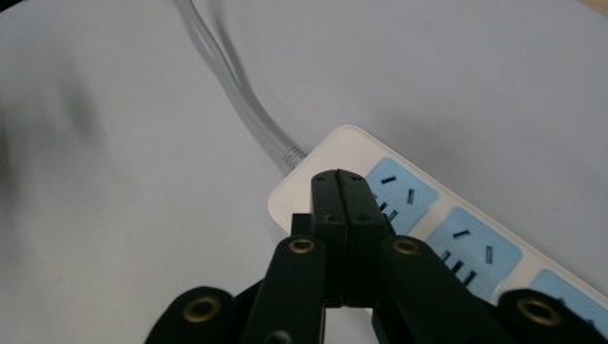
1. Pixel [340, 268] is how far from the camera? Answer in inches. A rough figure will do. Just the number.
3
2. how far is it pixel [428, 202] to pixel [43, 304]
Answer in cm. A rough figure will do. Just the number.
25
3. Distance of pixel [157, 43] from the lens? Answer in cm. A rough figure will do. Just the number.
29
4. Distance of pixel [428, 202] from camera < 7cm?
No
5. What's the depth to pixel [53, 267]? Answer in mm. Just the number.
211
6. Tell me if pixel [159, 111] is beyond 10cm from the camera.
Yes
